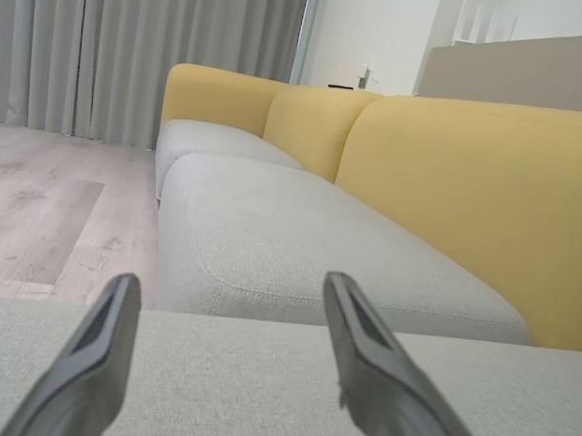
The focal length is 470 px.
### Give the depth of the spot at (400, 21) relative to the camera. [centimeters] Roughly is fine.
About 217cm.

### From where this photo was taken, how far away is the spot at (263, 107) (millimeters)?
2811mm, roughly.

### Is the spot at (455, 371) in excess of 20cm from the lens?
yep

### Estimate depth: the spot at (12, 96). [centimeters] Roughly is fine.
Close to 317cm.

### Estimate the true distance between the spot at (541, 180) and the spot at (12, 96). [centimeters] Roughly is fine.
It comes to 343cm.

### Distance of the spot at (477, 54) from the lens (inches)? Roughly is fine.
The spot at (477, 54) sits about 66in away.

